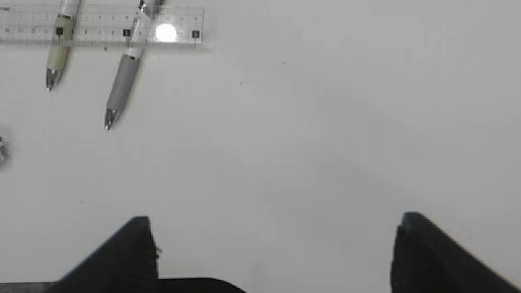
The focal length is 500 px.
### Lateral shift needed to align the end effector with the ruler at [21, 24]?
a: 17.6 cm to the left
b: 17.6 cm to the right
a

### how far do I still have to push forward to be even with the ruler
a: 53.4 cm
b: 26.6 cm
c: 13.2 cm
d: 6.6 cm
b

